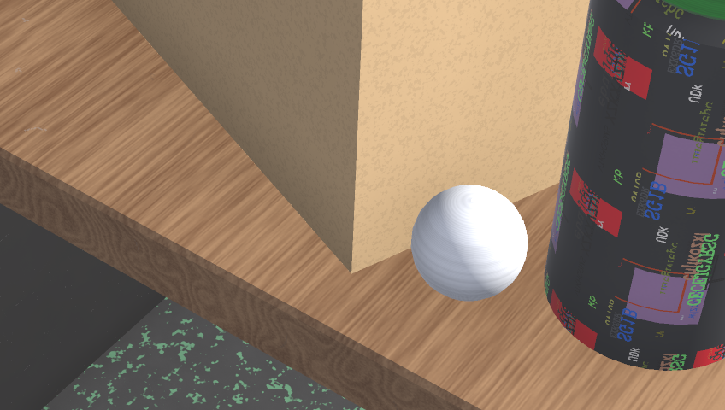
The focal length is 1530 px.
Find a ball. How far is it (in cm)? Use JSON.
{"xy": [468, 243], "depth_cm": 47.8}
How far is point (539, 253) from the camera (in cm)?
52.1
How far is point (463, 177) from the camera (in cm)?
51.3
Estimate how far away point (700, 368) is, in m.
0.486
